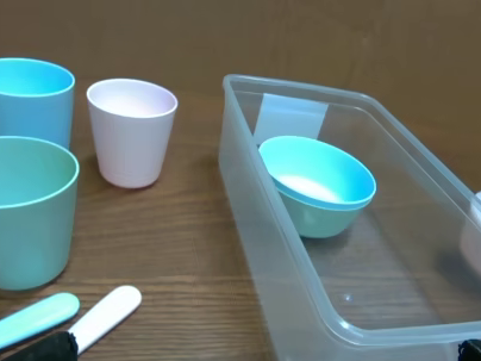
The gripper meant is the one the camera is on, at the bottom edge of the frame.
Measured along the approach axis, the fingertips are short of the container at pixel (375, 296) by 208 mm.
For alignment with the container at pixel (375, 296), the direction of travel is right.
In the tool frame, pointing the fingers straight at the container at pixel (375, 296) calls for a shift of 95 mm to the right and 144 mm down.
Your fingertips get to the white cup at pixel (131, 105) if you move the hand 133 mm to the left, 4 mm up and 308 mm forward.
